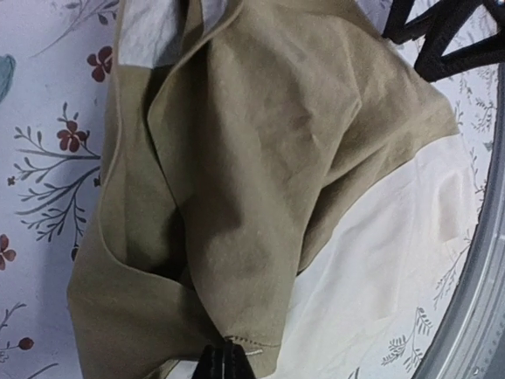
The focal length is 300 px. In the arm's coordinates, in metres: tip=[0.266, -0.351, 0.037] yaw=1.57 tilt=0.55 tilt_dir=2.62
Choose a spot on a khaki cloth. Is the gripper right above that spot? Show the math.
Khaki cloth: at (244, 146)
Going straight down, the gripper lands at: (202, 323)
Gap right in the image ≈ 0.010 m
Gap up in the image ≈ 0.073 m
Image right, in the arm's axes = (cos(yaw), sin(yaw)) = (cos(1.57), sin(1.57)) = (0.001, 1.000)
Image up, in the arm's axes = (-sin(yaw), cos(yaw)) = (-1.000, 0.001)
Move = gap right * image right + gap up * image up = 0.010 * (0.001, 1.000) + 0.073 * (-1.000, 0.001) = (-0.073, 0.010) m
Goal = tip + move = (0.266, -0.351) + (-0.073, 0.010) = (0.193, -0.341) m
Distance to move = sqrt((-0.073)^2 + 0.010^2) = 0.074 m
Lined up (within 0.02 m)? 0.074 >= 0.02, so no
